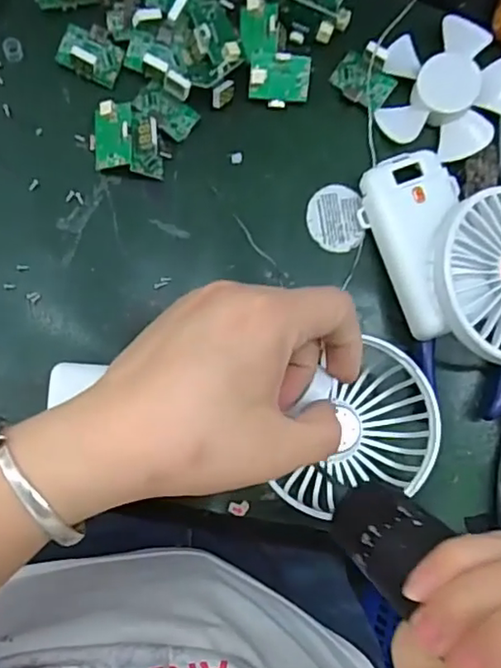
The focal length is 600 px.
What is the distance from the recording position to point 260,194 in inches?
13.13

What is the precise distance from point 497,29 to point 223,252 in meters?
0.18

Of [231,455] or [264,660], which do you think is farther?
[264,660]

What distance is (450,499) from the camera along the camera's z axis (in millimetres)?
333

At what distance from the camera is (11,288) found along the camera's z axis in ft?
0.99

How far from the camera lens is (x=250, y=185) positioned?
33.4 centimetres

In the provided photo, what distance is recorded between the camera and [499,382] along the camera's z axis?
13.25 inches

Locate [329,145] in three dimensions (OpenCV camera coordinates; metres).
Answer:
(0.039, -0.096, 0.345)

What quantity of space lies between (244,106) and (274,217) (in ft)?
0.19

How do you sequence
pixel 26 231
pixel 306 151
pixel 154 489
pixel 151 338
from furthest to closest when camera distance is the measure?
pixel 306 151 > pixel 26 231 > pixel 151 338 > pixel 154 489

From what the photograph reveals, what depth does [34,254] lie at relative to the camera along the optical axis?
1.011 ft

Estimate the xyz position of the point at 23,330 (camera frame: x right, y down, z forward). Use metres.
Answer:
(-0.116, -0.001, 0.299)

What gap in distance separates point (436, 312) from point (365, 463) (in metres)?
0.08

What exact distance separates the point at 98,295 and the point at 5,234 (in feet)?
0.18

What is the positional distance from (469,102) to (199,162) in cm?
14.2

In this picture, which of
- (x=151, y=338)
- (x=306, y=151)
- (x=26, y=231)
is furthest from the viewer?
(x=306, y=151)

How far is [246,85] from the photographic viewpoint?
336 millimetres

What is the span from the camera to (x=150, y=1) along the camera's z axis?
33.2cm

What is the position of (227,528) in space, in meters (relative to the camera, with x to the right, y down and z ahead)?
(-0.017, 0.144, 0.425)

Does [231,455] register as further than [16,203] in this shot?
No

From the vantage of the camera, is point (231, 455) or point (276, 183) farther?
point (276, 183)

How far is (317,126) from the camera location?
346mm

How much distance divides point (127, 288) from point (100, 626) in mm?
190
